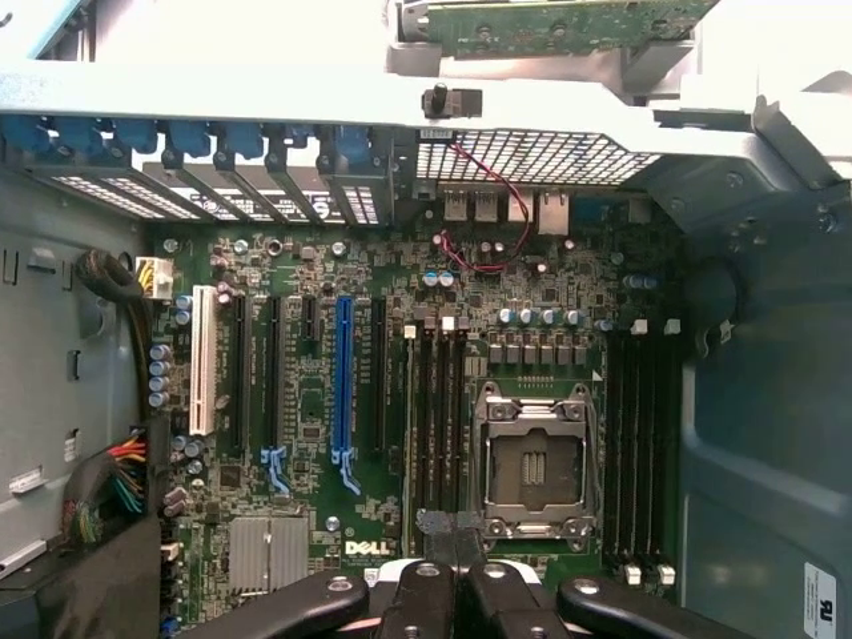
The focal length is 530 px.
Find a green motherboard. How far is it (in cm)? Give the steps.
Pixel: (360, 333)
Endpoints: (171, 426), (606, 396)
Size in the image = sqrt((606 - 171)^2 + (426 - 396)^2) = 436 px
True size ≈ 26.2 cm
Distance from the camera = focal length * true size / size in the image = 530 * 26.2 / 436 = 31.8 cm
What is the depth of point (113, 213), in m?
0.281
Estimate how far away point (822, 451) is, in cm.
21.6
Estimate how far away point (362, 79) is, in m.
0.167
